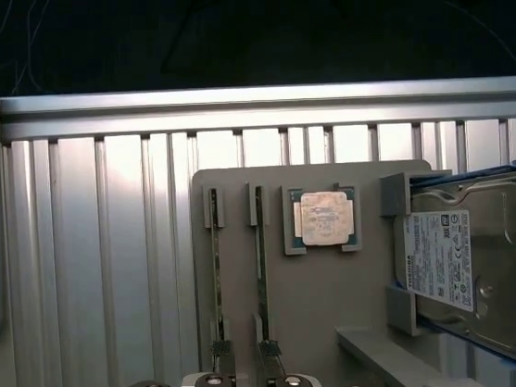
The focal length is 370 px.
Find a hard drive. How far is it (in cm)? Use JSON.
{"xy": [456, 243], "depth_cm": 22.9}
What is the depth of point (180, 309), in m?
0.32
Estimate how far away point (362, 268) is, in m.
0.31
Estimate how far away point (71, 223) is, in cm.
31.4
